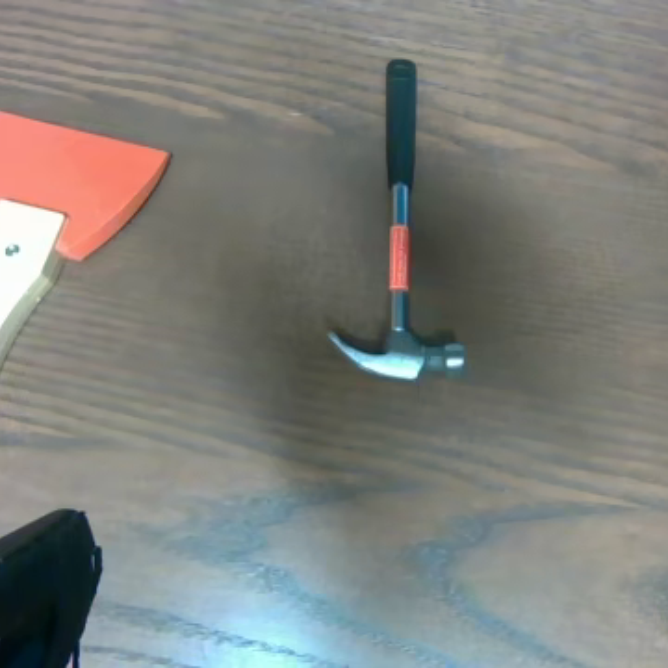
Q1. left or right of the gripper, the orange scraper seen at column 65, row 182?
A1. left

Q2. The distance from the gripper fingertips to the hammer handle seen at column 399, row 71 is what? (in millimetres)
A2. approximately 305 mm

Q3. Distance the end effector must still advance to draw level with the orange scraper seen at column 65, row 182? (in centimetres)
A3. approximately 23.7 cm

